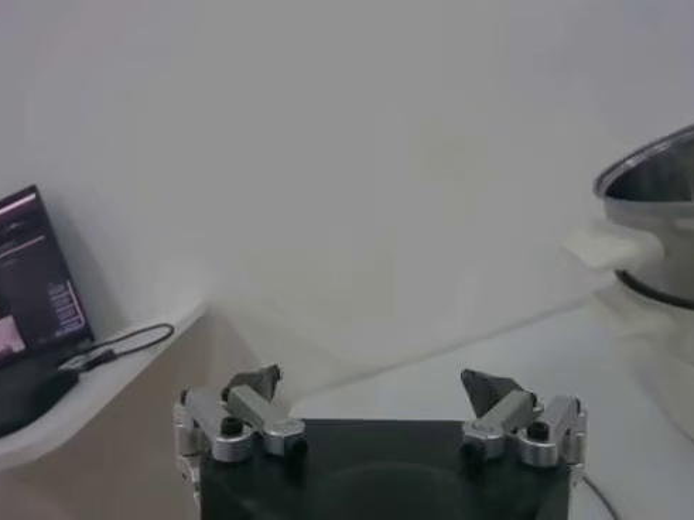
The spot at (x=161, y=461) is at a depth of 807 millimetres.
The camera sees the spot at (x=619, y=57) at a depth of 571 millimetres.
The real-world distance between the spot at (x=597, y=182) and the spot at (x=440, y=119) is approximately 269 millimetres.
